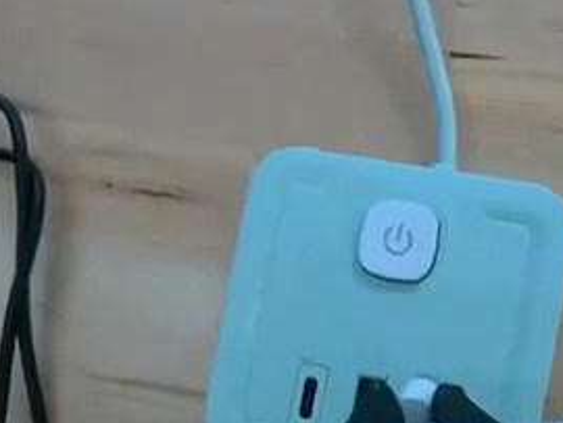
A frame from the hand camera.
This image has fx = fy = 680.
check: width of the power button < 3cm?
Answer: Yes.
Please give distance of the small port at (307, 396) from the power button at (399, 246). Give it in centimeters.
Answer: The distance is about 3.5cm.
